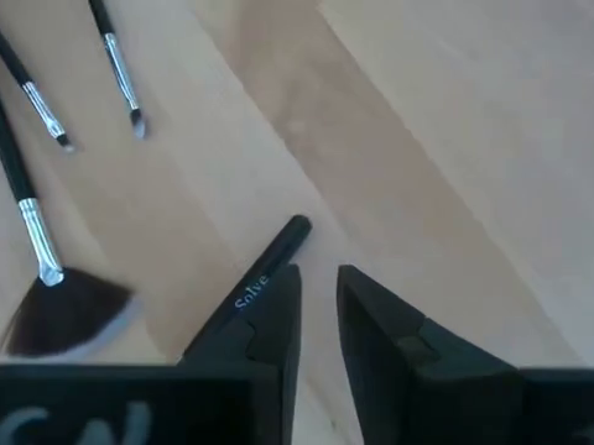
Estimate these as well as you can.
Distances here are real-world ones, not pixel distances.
point [342, 415] to point [29, 192] straight line ... 16.6 cm.
point [244, 256] observed depth ... 17.1 cm.
point [29, 192] range from camera ... 17.4 cm.
